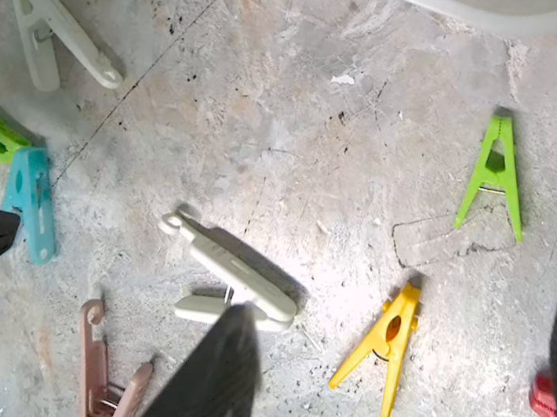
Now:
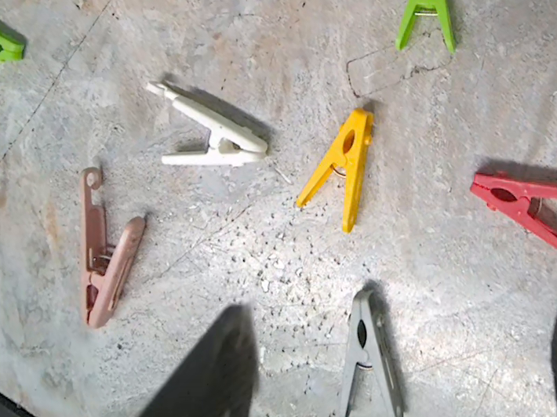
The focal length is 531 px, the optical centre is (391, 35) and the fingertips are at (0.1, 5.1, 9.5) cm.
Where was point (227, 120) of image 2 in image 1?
[251, 272]
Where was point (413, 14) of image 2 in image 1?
[477, 189]
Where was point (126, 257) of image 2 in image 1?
[131, 408]
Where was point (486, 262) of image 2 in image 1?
out of view
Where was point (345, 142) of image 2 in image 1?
[389, 328]
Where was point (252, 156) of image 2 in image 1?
[278, 324]
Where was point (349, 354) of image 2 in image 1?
out of view
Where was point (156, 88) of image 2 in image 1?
[170, 225]
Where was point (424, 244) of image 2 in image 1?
out of view
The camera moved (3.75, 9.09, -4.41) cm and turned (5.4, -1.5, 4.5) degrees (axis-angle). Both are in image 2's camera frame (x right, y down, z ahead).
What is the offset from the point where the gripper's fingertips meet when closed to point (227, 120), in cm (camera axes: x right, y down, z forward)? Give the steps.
Same point in image 1: (251, 272)
Lens distortion: small
Without the rotation = (251, 272) rotated by (-5.4, 1.5, -4.5) degrees = (281, 343)
Shift in y = 343 − 120 = 223 px
Pixels from centre = 343 − 35 = 308 px
Depth = (focal length × move down − pixels from centre × move ahead) / shift = (531 × 9.09 − 308 × (-4.41)) / 223 = (4826.79 − (-1358.28)) / 223 = 6185.07 / 223 = 27.7 cm
Right of the camera ≈ -8.6 cm
Down from the camera ≈ 4.2 cm
Offset = (right, down, depth) − fingertips = (-8.6, 4.2, 27.7) − (0.1, 5.1, 9.5) = (-8.7, -0.9, 18.2) cm
Between the fingers? no
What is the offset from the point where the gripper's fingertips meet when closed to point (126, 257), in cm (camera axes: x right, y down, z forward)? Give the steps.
Same point in image 1: (131, 408)
Lens distortion: small
Without the rotation = (131, 408) rotated by (-5.4, 1.5, -4.5) degrees = (163, 504)
Shift in y = 504 − 257 = 247 px
Pixels from centre = 504 − 35 = 469 px
Depth = (focal length × move down − pixels from centre × move ahead) / shift = (531 × 9.09 − 469 × (-4.41)) / 247 = (4826.79 − (-2068.29)) / 247 = 6895.08 / 247 = 27.9 cm
Right of the camera ≈ -14.0 cm
Down from the camera ≈ 11.0 cm
Offset = (right, down, depth) − fingertips = (-14.0, 11.0, 27.9) − (0.1, 5.1, 9.5) = (-14.1, 5.9, 18.4) cm
Between the fingers? no
